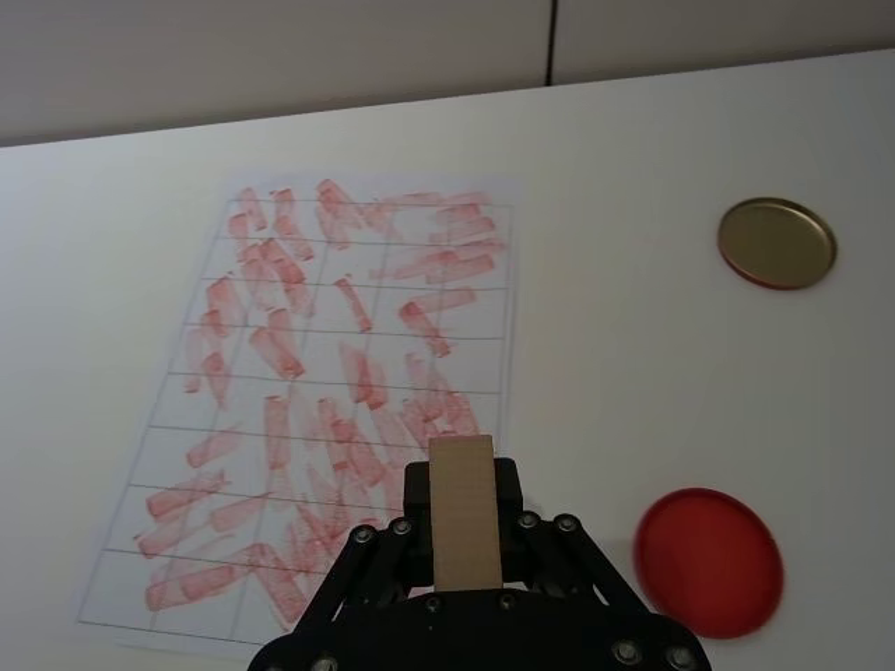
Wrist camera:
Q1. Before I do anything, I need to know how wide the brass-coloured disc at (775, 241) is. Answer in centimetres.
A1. 6.6 cm.

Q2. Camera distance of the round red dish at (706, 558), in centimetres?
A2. 25.3 cm.

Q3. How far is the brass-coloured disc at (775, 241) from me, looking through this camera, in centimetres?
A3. 33.0 cm.

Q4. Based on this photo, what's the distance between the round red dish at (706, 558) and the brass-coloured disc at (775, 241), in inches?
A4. 7.6 in.

